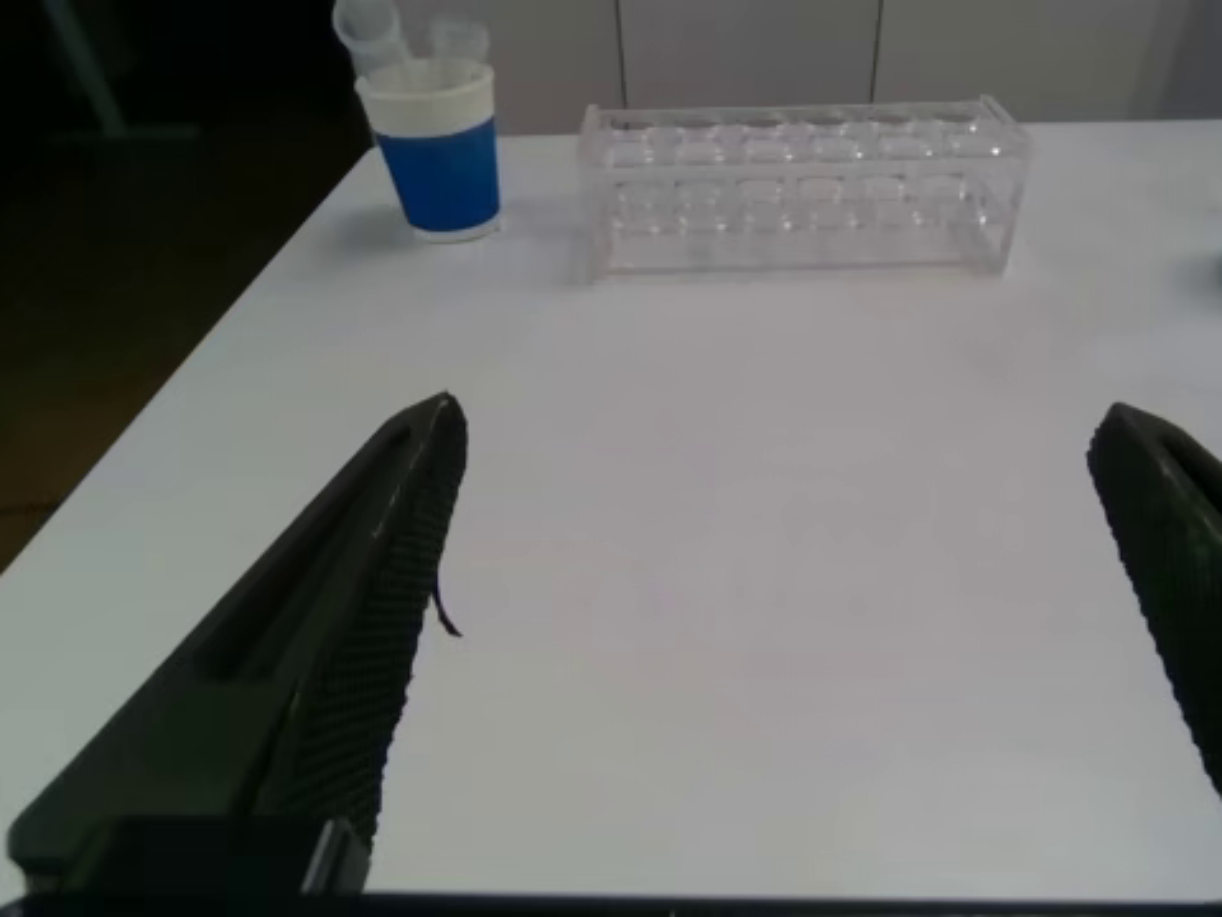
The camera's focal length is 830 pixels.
> What's the biggest dimension of the white-and-blue paper cup (cm)? Digits only.
10.0
> Does the white-and-blue paper cup fit in 20 cm of space side to side?
Yes
> Range to the white-and-blue paper cup (cm)? Digits only.
46.0
